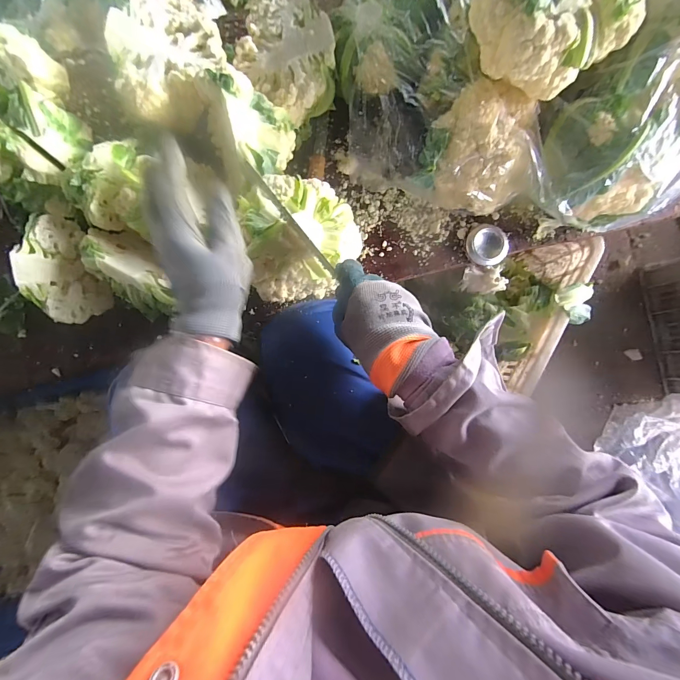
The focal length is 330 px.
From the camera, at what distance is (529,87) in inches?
14.72

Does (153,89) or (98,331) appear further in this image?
(98,331)

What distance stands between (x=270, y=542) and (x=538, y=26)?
0.512 m

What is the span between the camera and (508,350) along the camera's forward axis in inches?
22.97

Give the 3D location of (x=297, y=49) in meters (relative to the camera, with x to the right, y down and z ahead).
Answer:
(-0.058, -0.398, 0.449)

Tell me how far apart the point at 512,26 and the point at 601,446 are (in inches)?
28.93

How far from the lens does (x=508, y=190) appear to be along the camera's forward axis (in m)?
0.452

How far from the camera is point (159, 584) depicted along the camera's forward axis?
0.740ft

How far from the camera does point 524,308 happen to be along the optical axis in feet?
1.860

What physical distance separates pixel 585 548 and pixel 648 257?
0.999 metres

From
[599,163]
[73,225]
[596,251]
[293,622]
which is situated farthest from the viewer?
[596,251]

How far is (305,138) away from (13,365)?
554 millimetres

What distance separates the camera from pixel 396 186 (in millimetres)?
521

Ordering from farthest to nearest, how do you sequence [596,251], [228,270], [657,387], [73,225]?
[657,387]
[596,251]
[73,225]
[228,270]

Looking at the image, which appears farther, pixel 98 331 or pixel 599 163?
pixel 98 331

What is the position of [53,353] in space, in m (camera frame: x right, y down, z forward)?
(-0.425, 0.021, 0.485)

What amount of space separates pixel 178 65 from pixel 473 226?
471mm

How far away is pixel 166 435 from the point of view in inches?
10.45

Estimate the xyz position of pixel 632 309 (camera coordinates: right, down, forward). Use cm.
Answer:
(77.7, -8.1, 86.9)

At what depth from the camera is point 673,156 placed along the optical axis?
394 mm

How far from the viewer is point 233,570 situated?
192 millimetres

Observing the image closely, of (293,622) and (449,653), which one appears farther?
(293,622)

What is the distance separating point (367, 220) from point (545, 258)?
1.307 feet
